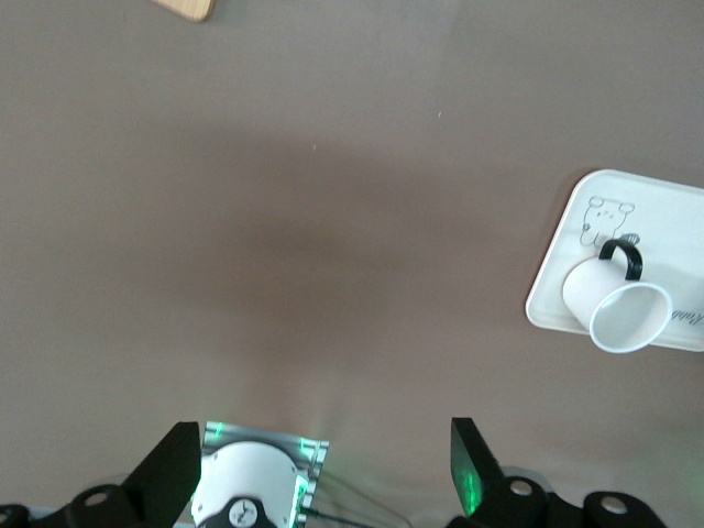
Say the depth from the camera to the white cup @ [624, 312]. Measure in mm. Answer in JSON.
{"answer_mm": 536}
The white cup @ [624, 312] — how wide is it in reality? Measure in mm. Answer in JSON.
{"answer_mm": 78}
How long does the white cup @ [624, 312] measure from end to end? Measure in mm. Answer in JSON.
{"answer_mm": 119}
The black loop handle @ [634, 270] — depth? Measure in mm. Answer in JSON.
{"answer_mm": 471}
